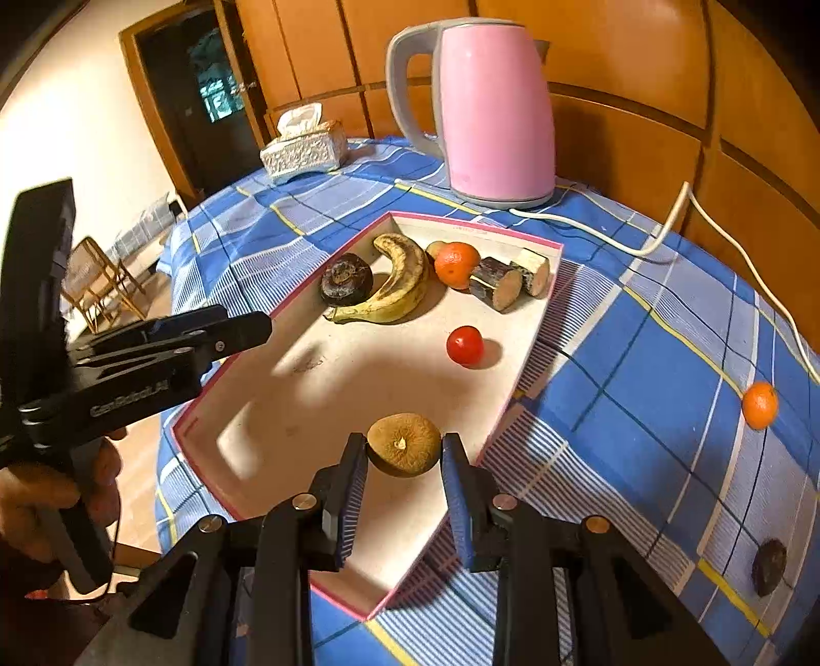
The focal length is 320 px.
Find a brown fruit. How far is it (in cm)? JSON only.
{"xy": [403, 442], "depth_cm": 11.3}
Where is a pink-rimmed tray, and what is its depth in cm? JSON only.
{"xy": [274, 417], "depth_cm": 20.8}
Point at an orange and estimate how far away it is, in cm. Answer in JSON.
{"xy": [456, 259], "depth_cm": 23.3}
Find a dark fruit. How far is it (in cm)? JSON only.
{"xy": [346, 283], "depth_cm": 25.1}
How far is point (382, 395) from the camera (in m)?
0.207
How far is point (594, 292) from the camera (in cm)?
23.0
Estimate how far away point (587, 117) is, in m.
0.294
